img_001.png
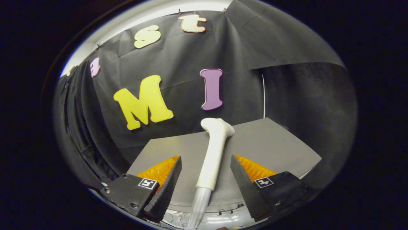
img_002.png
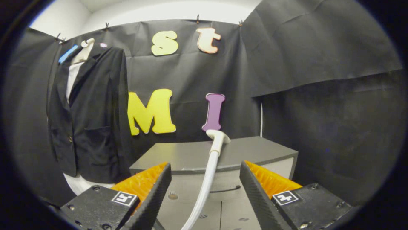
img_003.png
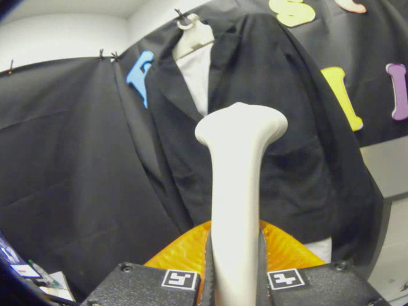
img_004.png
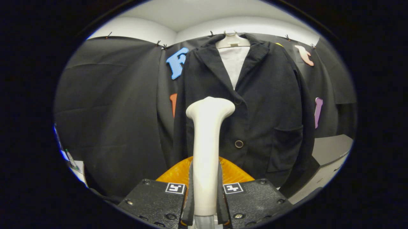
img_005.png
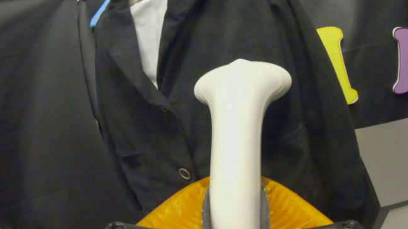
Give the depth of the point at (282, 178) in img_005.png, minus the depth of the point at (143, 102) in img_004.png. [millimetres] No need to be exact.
-455 mm.
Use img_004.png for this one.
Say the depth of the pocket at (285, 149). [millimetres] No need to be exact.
195 mm.
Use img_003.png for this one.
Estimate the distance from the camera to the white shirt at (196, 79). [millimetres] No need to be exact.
398 mm.
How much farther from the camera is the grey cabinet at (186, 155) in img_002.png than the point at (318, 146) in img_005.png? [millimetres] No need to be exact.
197 mm.
